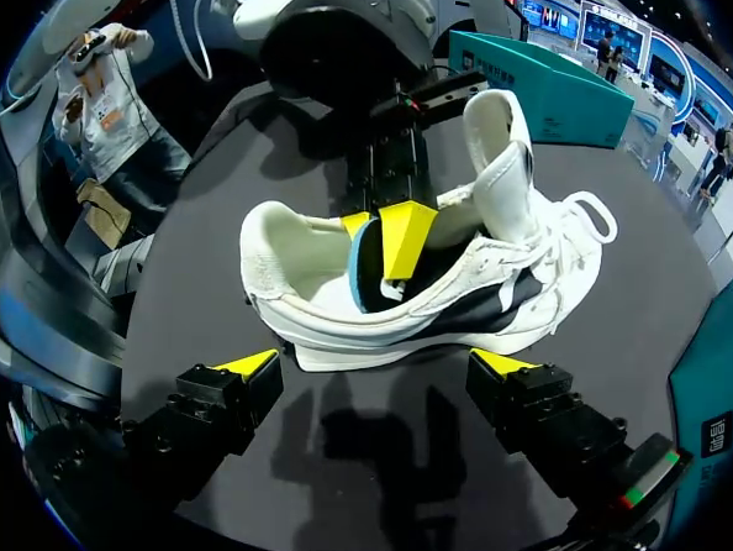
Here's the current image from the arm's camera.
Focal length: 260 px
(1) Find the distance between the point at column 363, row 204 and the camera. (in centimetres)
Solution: 13.8
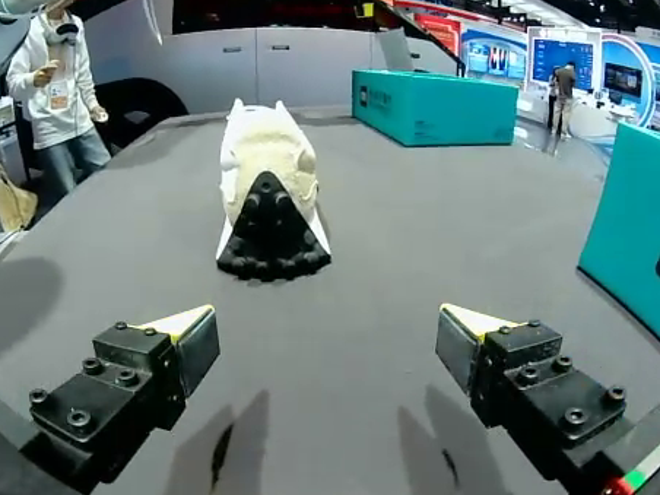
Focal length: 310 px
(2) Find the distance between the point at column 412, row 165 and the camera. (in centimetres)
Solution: 46.9
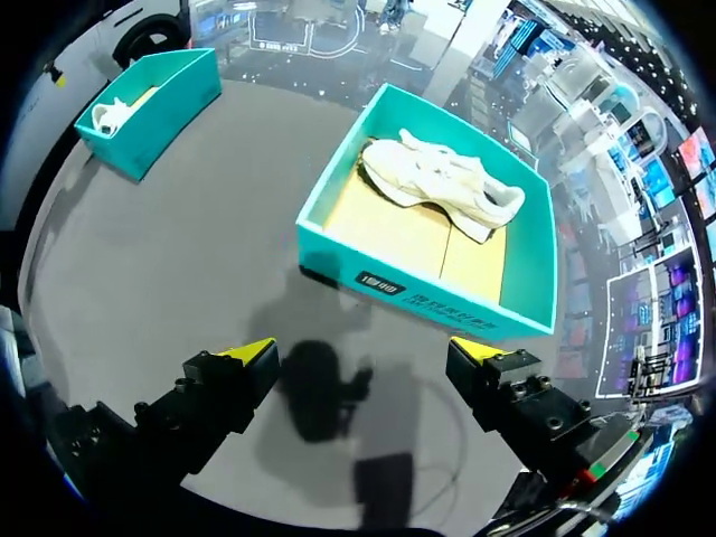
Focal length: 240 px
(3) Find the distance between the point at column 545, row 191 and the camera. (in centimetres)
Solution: 34.9
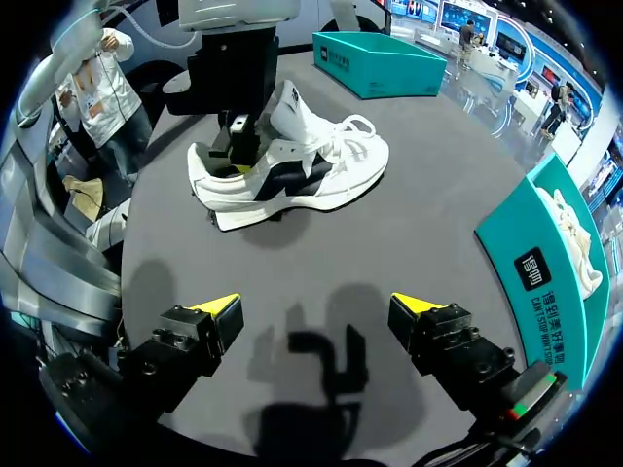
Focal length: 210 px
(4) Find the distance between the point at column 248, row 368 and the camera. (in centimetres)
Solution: 19.2
